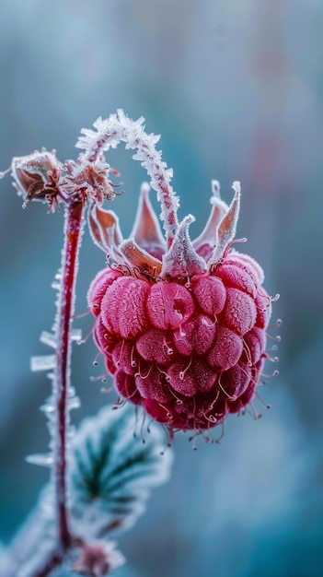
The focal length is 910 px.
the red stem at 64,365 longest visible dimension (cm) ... 3.7
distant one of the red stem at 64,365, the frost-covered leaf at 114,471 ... frost-covered leaf
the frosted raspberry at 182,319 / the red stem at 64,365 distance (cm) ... 1.5
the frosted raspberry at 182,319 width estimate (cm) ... 1.8
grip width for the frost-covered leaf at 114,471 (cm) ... 1.3
